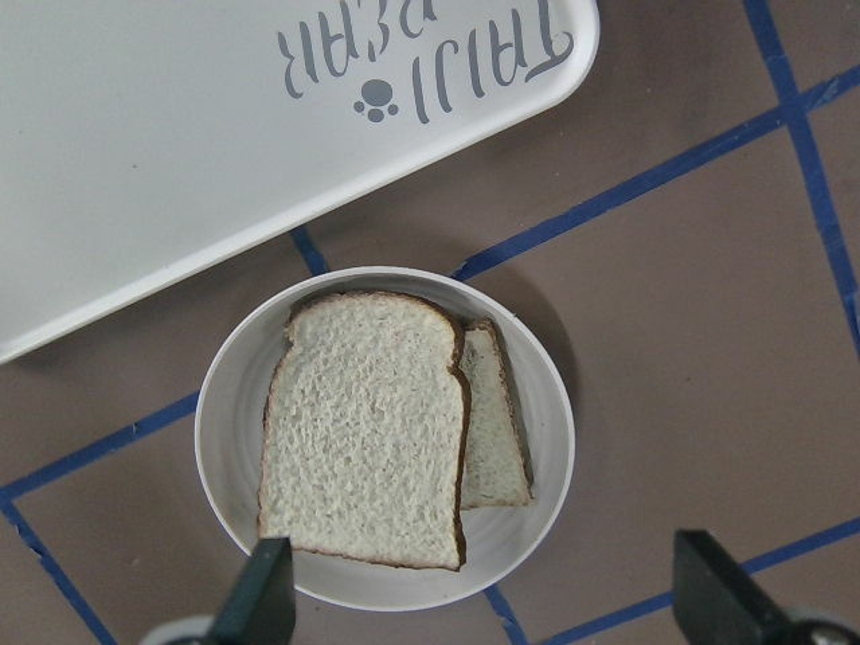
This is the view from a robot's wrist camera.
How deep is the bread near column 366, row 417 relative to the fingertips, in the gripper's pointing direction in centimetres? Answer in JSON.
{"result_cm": 15.2}
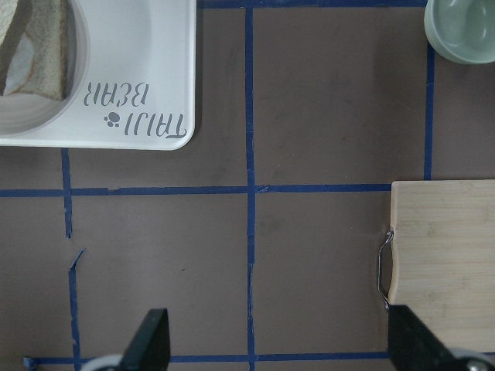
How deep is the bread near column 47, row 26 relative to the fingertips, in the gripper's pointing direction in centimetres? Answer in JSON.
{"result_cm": 26.5}
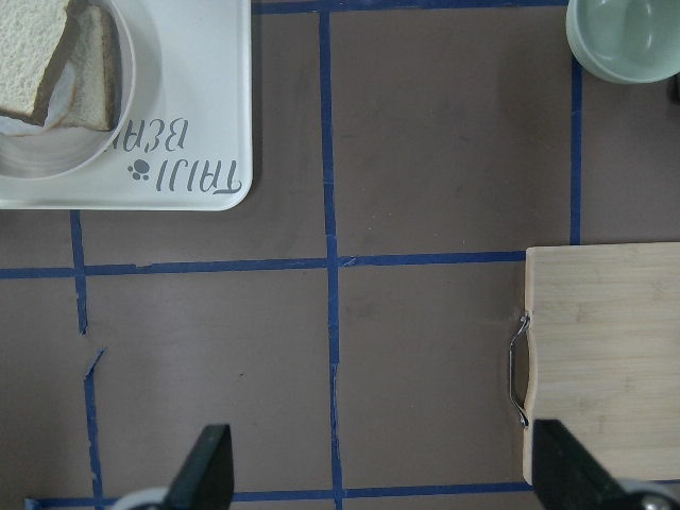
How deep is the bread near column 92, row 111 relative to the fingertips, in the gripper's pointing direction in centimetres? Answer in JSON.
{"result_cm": 29.7}
